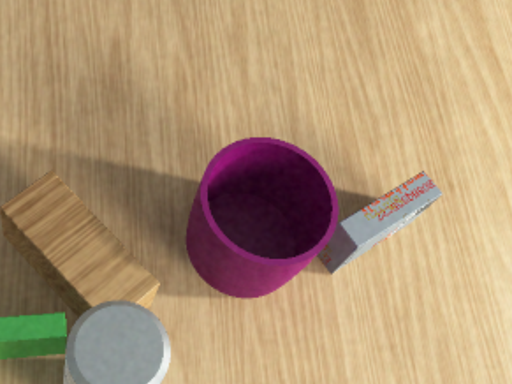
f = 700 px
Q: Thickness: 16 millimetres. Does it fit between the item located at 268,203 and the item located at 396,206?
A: Nope.
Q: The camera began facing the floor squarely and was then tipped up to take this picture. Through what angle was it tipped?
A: 31 degrees.
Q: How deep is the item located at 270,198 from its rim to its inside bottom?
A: 73 millimetres.
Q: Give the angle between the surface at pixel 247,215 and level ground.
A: 0 degrees.
